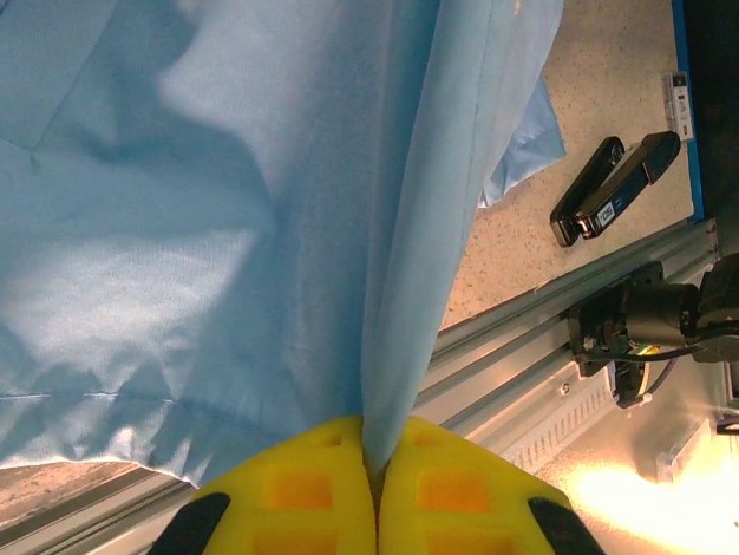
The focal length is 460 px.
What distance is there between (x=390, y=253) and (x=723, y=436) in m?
0.834

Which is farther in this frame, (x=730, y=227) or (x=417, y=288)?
(x=730, y=227)

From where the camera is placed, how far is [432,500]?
6.6 centimetres

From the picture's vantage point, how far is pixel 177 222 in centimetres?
21.1

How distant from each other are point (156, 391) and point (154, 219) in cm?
8.0

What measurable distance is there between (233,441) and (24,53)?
0.186 metres

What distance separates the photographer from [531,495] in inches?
2.48

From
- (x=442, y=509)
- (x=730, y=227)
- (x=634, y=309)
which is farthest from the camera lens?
(x=730, y=227)

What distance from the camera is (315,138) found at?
216mm

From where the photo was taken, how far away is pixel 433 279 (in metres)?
0.083

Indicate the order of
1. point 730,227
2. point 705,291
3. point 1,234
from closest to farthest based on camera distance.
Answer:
point 1,234 → point 705,291 → point 730,227

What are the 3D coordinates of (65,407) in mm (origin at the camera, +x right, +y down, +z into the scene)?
(-129, 55, 194)

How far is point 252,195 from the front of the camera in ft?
0.737

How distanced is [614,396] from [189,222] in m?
0.458

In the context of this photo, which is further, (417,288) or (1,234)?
(1,234)

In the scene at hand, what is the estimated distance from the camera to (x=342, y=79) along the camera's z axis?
208 millimetres

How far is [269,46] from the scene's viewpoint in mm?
220

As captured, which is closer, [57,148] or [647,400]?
[57,148]

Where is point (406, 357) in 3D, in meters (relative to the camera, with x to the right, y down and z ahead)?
(0.007, 0.014, 0.083)

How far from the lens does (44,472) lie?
18.7 centimetres

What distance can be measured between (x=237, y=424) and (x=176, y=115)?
14.9 cm

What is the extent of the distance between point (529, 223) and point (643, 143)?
15.5 centimetres

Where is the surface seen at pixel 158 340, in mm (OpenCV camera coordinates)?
(-98, 29, 212)
